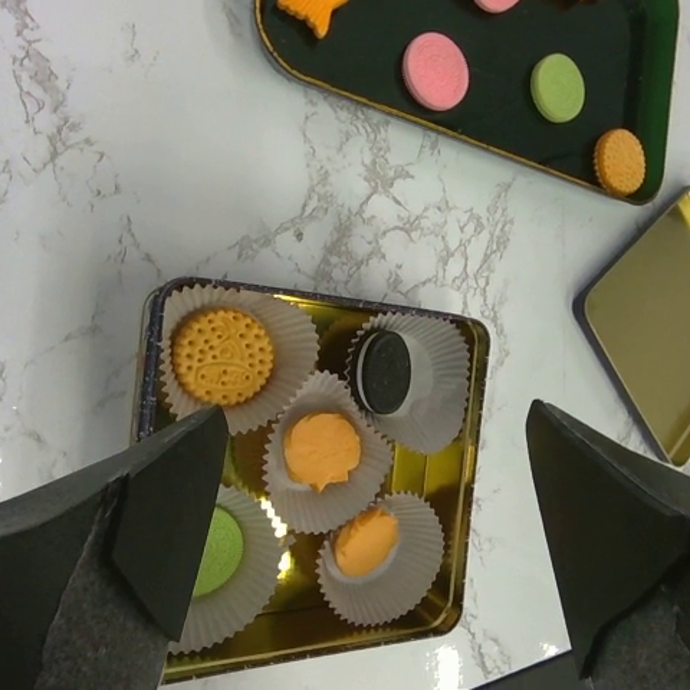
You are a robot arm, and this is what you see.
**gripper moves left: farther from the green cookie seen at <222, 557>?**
No

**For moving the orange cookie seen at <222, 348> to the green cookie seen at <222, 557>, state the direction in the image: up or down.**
Down

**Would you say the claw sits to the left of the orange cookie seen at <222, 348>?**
No

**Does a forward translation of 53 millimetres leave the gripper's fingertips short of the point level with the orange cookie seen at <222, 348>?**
Yes

